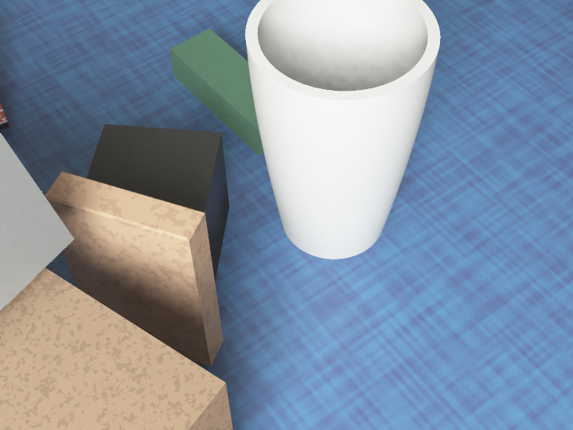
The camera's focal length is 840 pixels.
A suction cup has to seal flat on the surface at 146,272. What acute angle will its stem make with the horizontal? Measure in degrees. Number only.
0
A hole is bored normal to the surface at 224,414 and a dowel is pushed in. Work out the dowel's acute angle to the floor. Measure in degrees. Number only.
0
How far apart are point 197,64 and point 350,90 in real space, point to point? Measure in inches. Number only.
4
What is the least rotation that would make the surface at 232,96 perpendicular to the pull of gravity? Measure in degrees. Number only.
0
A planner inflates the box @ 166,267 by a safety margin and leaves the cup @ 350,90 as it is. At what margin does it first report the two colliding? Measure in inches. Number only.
2
